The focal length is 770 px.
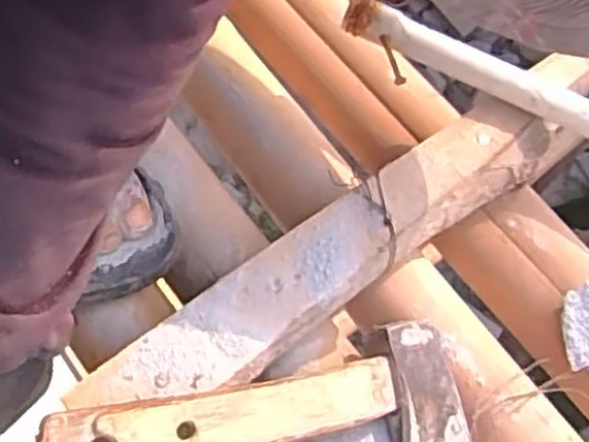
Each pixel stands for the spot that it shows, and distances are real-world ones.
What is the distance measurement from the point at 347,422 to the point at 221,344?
0.260 ft

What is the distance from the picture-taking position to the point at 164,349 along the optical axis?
421 mm

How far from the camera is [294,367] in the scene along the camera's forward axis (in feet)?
1.520

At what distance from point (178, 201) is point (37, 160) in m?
0.196

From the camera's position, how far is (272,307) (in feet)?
1.432

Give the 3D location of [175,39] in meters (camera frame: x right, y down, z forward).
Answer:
(-0.045, -0.069, 0.286)

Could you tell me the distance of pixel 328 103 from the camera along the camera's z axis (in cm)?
55.7

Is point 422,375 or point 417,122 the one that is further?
point 417,122

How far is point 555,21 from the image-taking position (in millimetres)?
361

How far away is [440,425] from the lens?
1.472 feet

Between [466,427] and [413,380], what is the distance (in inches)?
1.57

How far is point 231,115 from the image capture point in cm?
53.6

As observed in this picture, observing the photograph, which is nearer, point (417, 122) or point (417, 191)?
point (417, 191)

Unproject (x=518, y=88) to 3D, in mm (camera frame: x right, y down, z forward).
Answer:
(141, -84, 486)

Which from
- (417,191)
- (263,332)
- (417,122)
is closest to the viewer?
(263,332)

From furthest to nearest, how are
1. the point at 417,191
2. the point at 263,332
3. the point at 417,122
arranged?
1. the point at 417,122
2. the point at 417,191
3. the point at 263,332

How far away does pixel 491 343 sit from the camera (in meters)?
0.495

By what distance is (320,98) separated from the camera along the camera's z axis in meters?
0.559

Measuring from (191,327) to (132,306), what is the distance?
0.177 feet

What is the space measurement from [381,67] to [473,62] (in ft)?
0.266

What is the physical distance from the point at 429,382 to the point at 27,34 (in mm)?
299

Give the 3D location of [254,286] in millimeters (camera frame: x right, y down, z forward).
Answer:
(-23, 36, 440)
